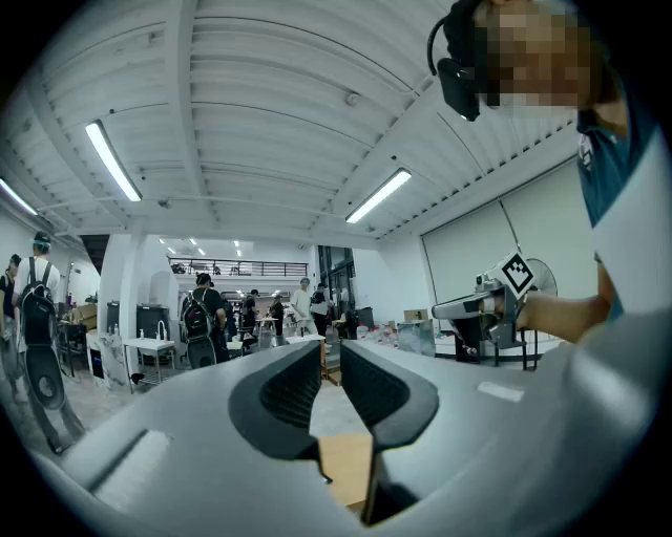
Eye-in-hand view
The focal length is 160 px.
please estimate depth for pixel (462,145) 1.39 metres
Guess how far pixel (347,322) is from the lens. 4.30 metres
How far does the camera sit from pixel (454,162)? 1.69 metres
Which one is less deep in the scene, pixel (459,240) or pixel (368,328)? pixel (459,240)
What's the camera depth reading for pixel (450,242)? 2.84 metres
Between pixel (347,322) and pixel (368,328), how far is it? 0.87 metres
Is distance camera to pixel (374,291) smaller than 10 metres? yes
